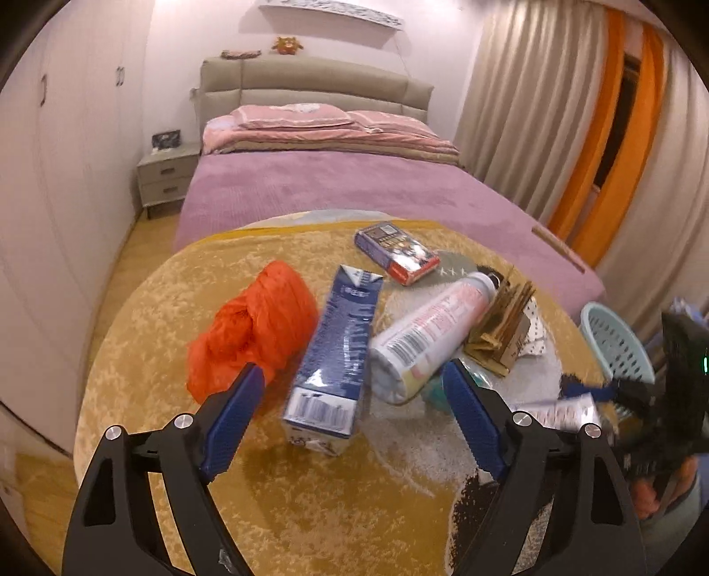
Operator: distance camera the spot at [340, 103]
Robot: 1.70 m
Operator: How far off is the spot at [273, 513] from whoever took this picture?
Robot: 0.13 m
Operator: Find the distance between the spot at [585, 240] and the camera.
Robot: 1.38 m
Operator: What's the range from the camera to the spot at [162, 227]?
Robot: 1.49 m
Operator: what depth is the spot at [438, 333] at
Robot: 0.20 m
